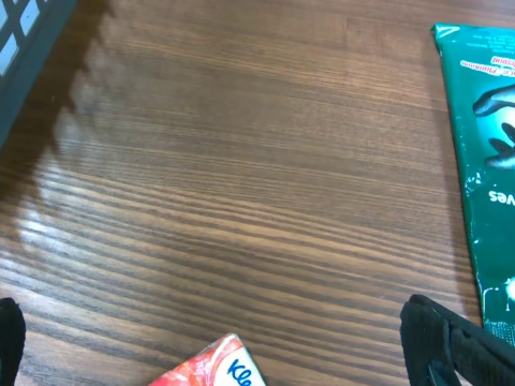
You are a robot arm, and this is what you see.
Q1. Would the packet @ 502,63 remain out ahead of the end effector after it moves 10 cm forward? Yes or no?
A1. yes

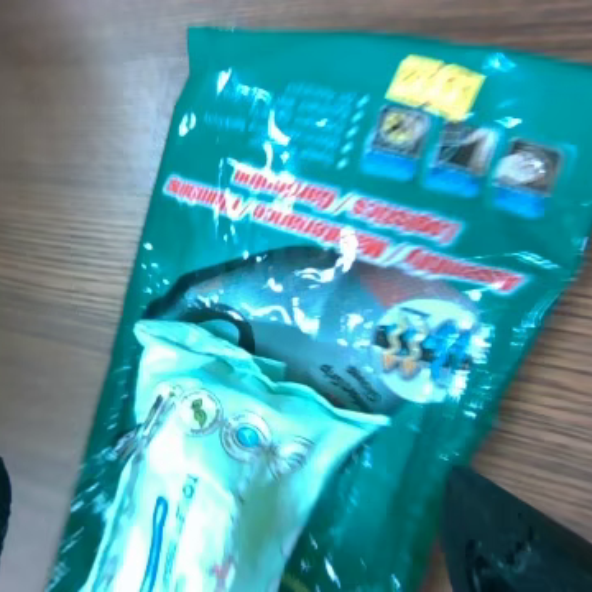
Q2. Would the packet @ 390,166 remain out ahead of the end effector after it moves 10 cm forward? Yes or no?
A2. no

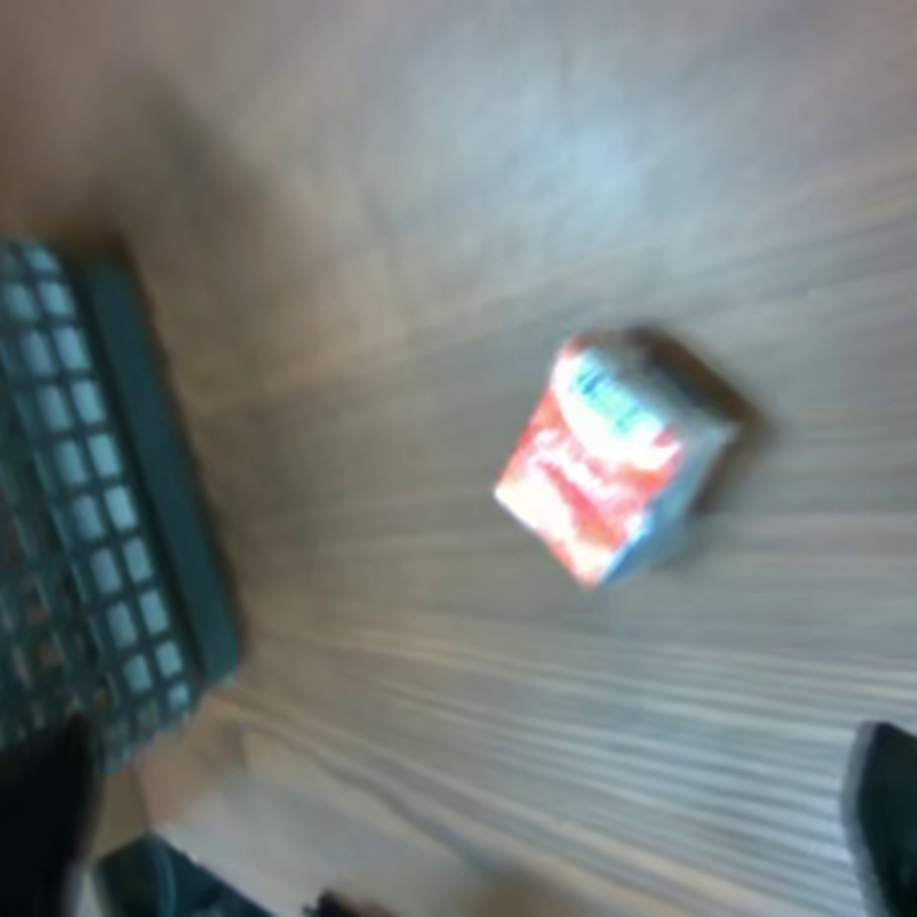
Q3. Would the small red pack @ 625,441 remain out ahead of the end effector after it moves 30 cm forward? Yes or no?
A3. no

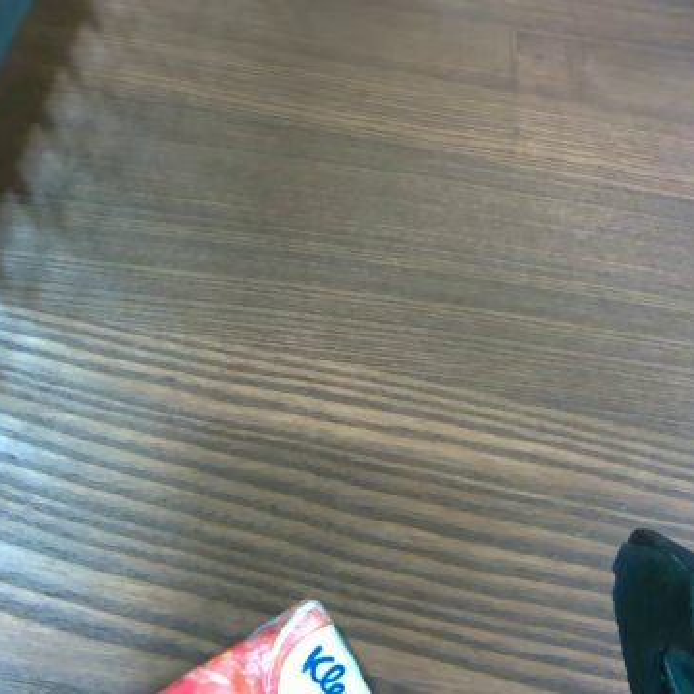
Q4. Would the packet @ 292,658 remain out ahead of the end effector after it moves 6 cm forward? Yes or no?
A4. no

